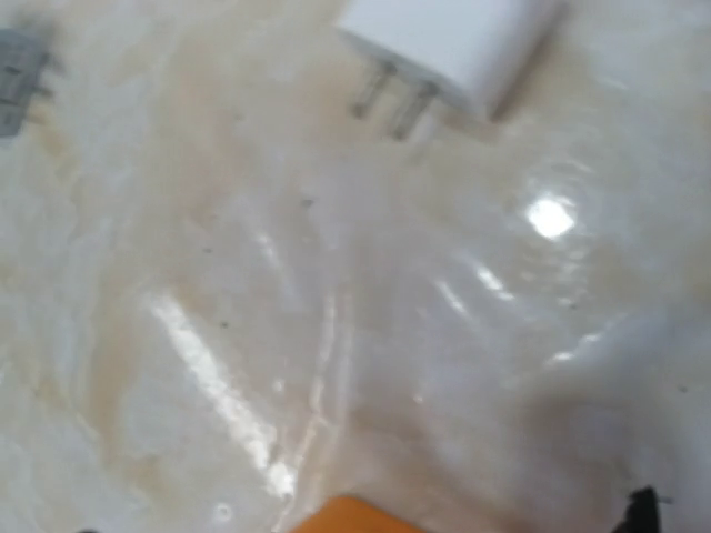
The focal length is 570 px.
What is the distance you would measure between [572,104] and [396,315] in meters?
0.068

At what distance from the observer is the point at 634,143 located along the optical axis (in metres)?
0.124

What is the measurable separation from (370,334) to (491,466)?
0.044 meters

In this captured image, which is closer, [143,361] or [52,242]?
[143,361]

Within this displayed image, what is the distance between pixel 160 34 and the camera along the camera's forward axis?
0.603ft

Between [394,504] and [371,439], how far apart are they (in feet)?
0.058

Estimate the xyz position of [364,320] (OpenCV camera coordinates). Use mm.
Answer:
(4, 14, 145)

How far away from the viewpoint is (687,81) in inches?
4.75

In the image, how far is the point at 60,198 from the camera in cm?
19.3

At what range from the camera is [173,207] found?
0.172 metres

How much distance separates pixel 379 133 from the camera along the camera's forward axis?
14.9 cm

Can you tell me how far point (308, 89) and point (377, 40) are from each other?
0.128 feet

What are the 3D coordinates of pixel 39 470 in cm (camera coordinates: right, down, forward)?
(-11.2, 7.4, 18.3)

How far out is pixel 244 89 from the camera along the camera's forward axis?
0.547ft

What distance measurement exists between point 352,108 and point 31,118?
0.140 m

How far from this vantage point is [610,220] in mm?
125

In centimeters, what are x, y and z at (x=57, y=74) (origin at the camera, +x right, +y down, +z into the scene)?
(-11.6, -7.6, 20.3)

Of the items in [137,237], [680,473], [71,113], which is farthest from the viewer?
[71,113]

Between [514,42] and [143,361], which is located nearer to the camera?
[514,42]

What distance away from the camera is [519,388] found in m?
0.128

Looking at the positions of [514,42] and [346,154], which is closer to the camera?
[514,42]

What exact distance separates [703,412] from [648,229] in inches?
1.71

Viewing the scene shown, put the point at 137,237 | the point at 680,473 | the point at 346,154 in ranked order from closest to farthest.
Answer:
the point at 680,473 → the point at 346,154 → the point at 137,237
